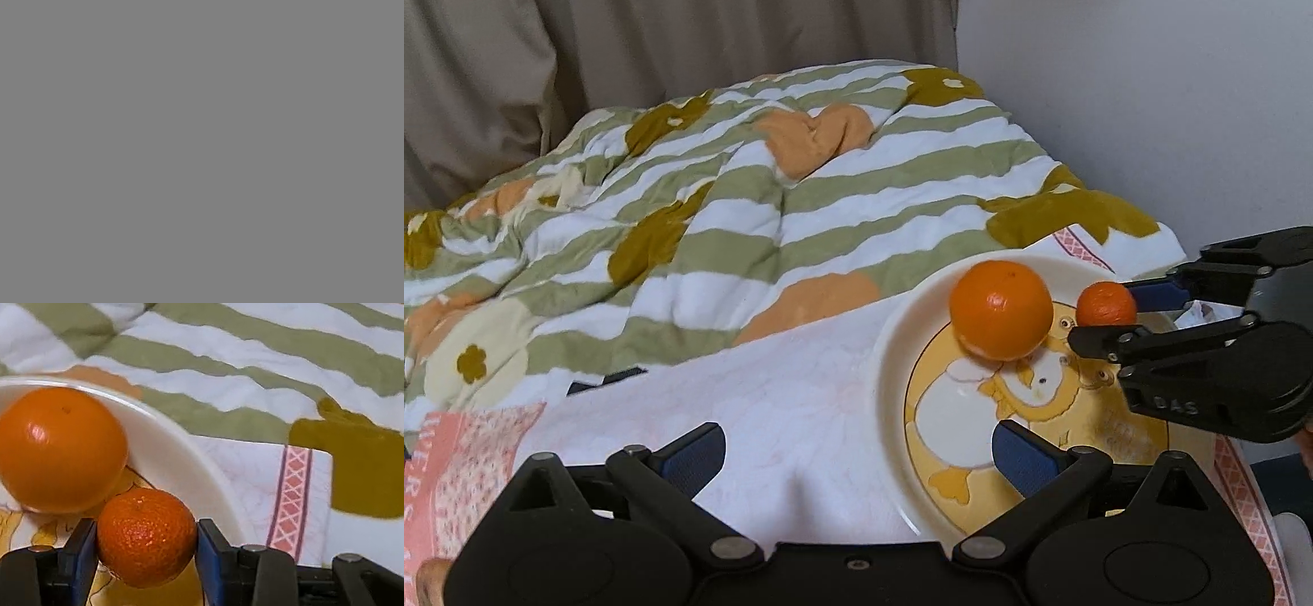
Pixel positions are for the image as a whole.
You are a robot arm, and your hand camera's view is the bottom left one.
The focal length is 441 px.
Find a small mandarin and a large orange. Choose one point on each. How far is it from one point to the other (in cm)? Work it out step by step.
Small mandarin: at (146, 536), depth ≈ 12.8 cm
Large orange: at (59, 449), depth ≈ 17.4 cm
Offset in the image plane ≈ 4.2 cm
Depth offset = 17.4 - 12.8 = 4.6 cm
Total distance = √(offset in the image plane² + depth offset²) = √(4.2² + 4.6²) = 6.2 cm
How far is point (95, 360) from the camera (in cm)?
54.7
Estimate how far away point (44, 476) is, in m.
0.174
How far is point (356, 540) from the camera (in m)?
0.312
